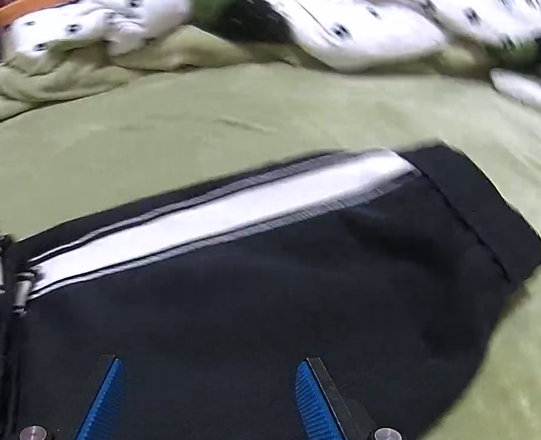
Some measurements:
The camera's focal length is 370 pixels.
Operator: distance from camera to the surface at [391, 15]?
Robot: The depth is 57.5 cm.
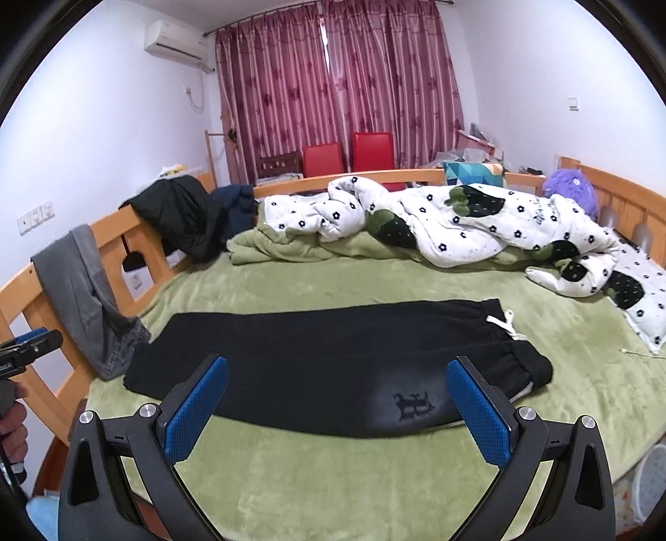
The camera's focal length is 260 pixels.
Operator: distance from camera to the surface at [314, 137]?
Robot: The depth is 219.6 cm.
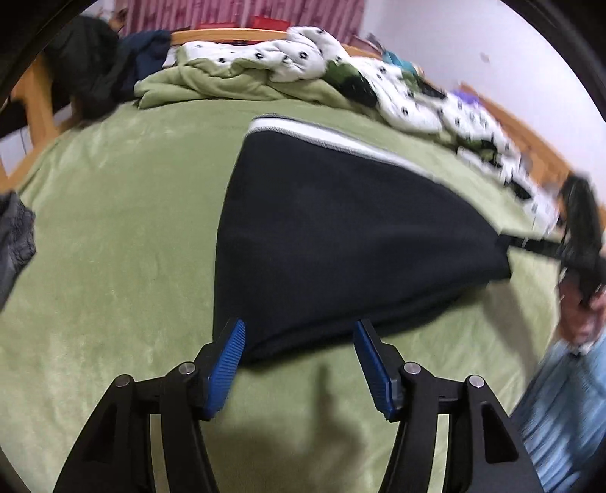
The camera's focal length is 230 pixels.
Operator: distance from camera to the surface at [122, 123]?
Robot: The depth is 38.9 cm.
